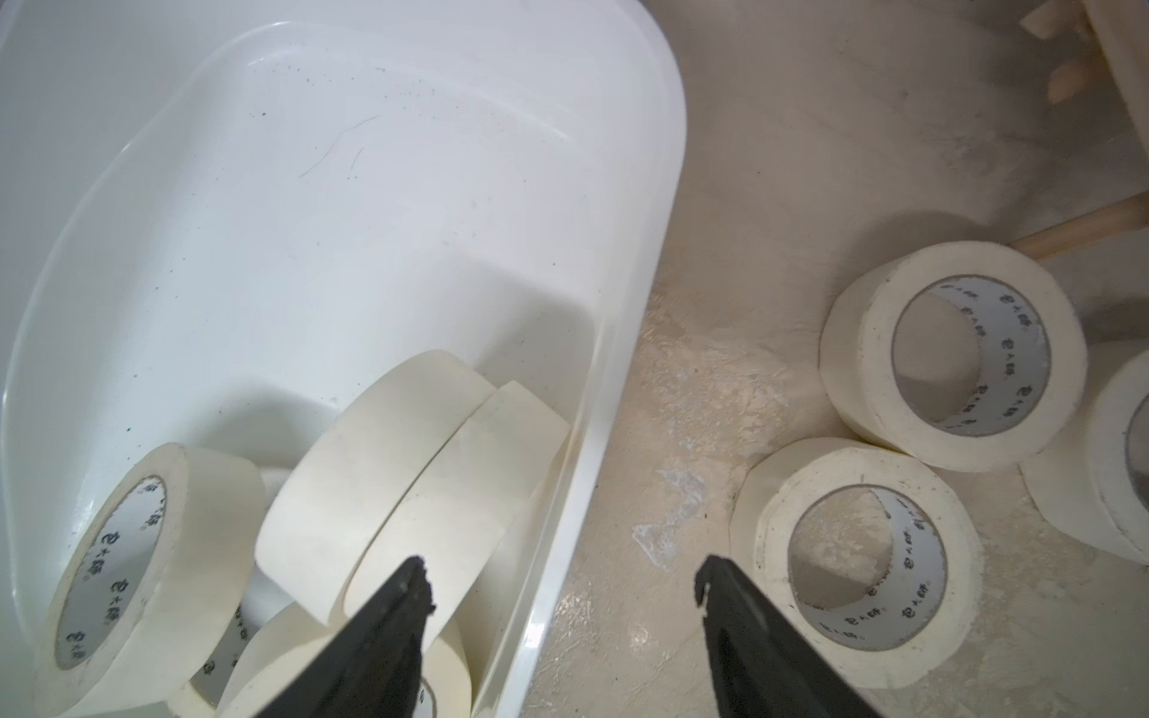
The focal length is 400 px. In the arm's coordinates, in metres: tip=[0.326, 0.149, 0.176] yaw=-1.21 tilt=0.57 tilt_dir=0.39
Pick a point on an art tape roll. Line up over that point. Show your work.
Art tape roll: at (1019, 407)
Going straight down, the gripper lands at: (574, 509)
Gap right in the image ≈ 0.238 m
Gap up in the image ≈ 0.038 m
Image right, in the arm's axes = (cos(yaw), sin(yaw)) = (cos(-1.21), sin(-1.21)) = (0.353, -0.936)
Image up, in the arm's axes = (-sin(yaw), cos(yaw)) = (0.936, 0.353)
Move = gap right · image right + gap up · image up = 0.238 · (0.353, -0.936) + 0.038 · (0.936, 0.353) = (0.120, -0.209) m
Target = tip + move = (0.326, 0.149) + (0.120, -0.209) = (0.446, -0.060) m
Length of the move = √(0.120² + (-0.209)²) = 0.241 m
Already lined up (within 0.02 m)? 0.241 ≥ 0.02, so no
